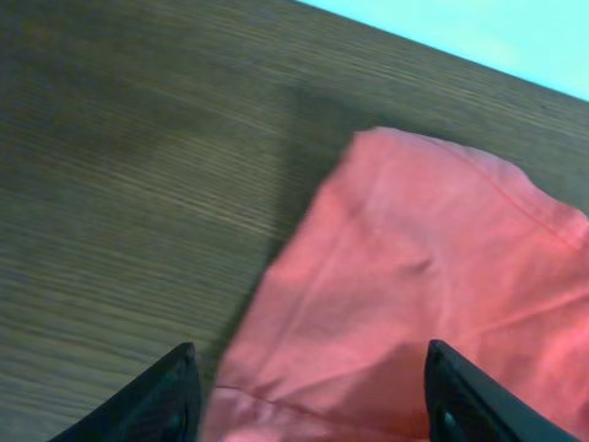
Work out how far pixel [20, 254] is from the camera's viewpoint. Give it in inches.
about 7.9 in
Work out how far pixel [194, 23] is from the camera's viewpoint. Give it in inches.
about 9.3 in
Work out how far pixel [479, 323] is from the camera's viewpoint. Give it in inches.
about 8.5 in
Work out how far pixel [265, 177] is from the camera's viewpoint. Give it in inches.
about 8.7 in
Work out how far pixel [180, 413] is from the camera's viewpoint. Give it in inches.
about 3.3 in
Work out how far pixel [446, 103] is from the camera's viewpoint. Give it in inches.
about 9.6 in
